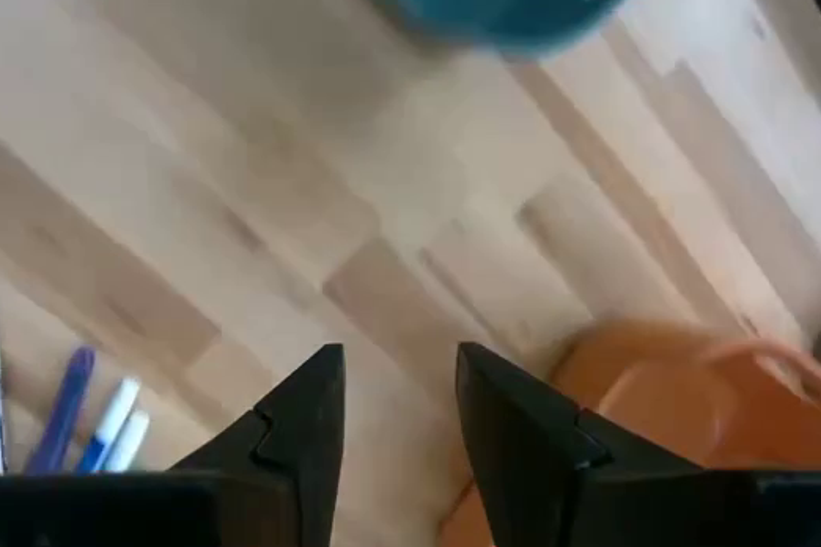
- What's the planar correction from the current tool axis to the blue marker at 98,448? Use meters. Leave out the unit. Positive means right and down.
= -0.131, 0.102
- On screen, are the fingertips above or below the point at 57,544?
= above
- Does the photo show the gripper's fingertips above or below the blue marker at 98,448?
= above
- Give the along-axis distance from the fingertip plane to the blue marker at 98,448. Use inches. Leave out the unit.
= 3.8
